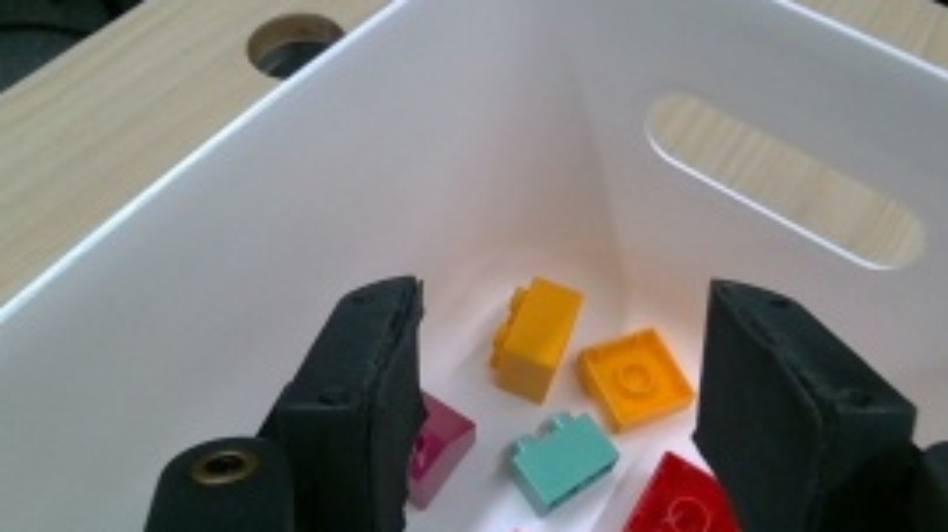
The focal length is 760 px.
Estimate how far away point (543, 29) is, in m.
0.210
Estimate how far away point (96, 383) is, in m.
0.150
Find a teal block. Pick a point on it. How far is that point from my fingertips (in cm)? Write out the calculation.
Where the fingertips would meet: at (564, 355), depth ≈ 11.4 cm
Teal block: at (564, 456), depth ≈ 25.4 cm
Forward = object depth - fingertip depth = 25.4 - 11.4 = 14.0 cm
Right of the fingertips ≈ 1.2 cm
Down from the fingertips ≈ 4.3 cm
Straight-line distance = sqrt(forward^2 + right^2 + down^2) = sqrt(14.0^2 + 1.2^2 + 4.3^2) = 14.7 cm
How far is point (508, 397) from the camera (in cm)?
27.9
